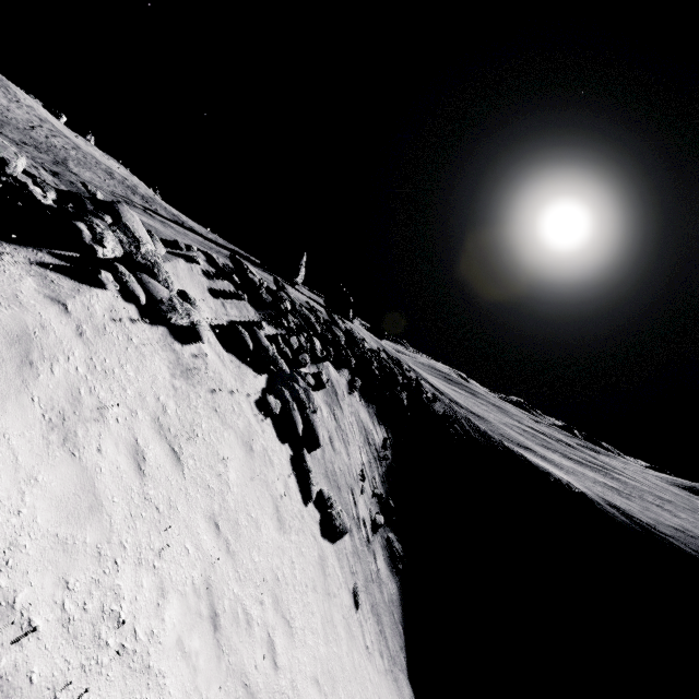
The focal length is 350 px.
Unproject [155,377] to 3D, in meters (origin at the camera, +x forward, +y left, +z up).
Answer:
(7.70, 4.27, -0.61)

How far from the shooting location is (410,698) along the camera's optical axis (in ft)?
45.4

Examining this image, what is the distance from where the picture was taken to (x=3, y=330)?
4754 millimetres

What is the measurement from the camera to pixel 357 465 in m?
18.8

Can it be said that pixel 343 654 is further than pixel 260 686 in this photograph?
Yes

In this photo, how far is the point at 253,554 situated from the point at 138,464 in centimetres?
393

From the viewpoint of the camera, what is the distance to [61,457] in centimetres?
481

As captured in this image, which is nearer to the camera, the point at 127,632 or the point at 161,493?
the point at 127,632

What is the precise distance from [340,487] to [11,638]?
42.7 ft

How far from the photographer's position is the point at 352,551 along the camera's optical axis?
1441 centimetres

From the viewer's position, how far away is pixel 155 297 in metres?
8.66

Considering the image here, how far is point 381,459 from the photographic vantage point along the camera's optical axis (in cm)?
2238

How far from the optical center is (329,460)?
1596 centimetres

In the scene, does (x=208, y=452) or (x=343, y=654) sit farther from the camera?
(x=343, y=654)

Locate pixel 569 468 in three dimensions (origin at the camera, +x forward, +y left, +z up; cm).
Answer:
(7119, -4483, -2414)

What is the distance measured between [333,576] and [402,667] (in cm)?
642

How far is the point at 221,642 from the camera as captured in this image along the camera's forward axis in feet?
20.5

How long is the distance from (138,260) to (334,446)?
11.7 metres

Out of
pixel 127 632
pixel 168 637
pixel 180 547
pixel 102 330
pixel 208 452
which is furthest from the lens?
pixel 208 452

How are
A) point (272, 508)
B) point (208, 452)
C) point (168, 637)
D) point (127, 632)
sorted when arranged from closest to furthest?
point (127, 632), point (168, 637), point (208, 452), point (272, 508)

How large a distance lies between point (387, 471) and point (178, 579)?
17812 millimetres

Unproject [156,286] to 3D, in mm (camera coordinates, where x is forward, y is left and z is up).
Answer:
(8906, 4912, 1600)

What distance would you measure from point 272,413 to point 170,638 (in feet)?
25.6
